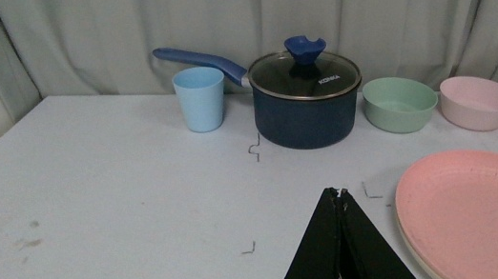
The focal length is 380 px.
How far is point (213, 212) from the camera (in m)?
0.45
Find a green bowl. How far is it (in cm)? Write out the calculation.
Location: (406, 98)
Edge pixels: (364, 105), (435, 105)
Size in the image = 435 - 364 = 71 px
Actual size ≈ 11.4 cm
Distance = focal length · actual size / size in the image = 380 · 11.4 / 71 = 61.0 cm
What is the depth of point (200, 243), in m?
0.41
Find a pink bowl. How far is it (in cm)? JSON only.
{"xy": [479, 96], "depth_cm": 66.0}
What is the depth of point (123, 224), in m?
0.43
